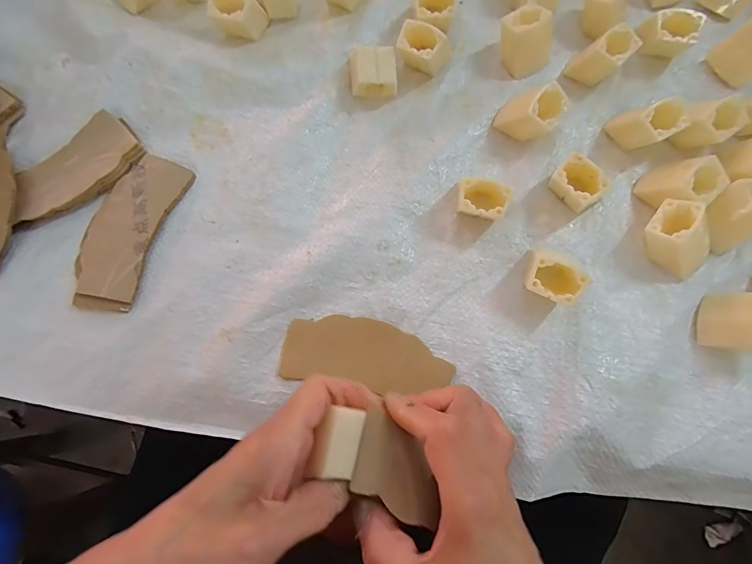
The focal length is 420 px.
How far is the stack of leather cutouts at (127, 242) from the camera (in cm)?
30.7
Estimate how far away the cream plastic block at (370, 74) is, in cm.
34.0
